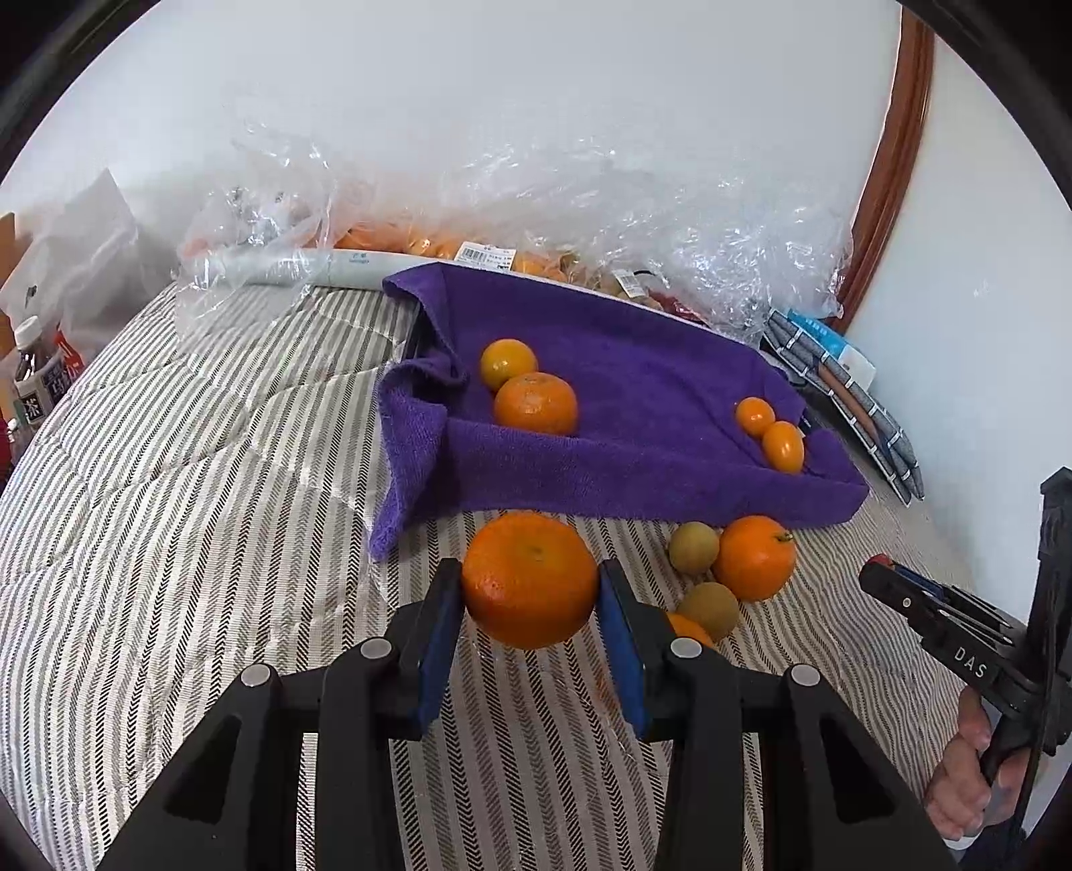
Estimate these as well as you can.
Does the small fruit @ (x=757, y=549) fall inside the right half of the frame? yes
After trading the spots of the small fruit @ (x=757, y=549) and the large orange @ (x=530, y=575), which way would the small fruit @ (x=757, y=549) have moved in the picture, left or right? left
